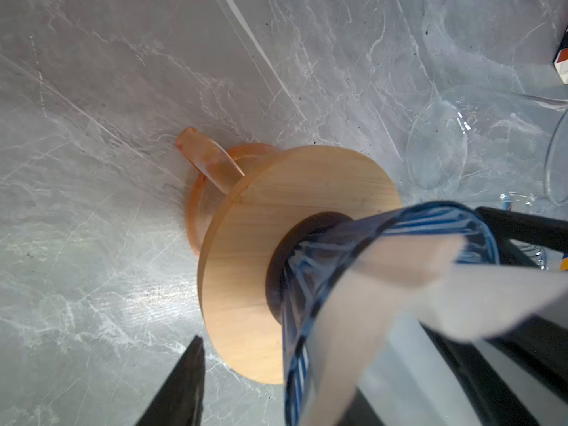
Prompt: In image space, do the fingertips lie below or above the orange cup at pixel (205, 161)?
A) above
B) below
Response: B)

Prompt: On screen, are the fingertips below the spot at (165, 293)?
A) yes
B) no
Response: A)

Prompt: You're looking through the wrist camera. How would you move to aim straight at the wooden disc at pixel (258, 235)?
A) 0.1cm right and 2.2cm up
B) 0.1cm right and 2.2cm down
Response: A)

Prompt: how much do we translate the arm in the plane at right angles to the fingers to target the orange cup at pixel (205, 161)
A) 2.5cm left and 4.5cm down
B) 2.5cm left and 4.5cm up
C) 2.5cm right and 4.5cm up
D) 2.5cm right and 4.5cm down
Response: B)

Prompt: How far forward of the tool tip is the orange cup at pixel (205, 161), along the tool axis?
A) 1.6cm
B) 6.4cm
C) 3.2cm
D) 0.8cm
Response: B)

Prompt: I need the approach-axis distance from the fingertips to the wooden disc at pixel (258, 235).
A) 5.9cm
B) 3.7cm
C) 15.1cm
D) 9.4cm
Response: B)

